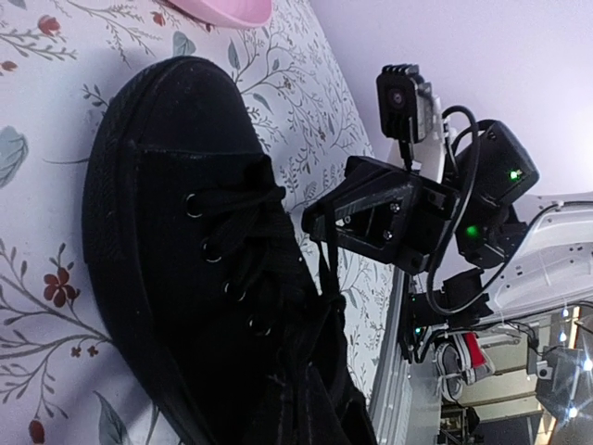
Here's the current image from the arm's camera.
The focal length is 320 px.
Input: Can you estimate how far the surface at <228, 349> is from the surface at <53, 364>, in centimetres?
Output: 6.1 cm
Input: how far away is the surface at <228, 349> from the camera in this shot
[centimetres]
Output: 9.9 cm
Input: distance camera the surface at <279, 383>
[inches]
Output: 3.1 in
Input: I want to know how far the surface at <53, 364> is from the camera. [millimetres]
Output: 74 mm
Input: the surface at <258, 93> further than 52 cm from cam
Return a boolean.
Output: false
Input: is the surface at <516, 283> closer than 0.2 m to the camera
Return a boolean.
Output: false
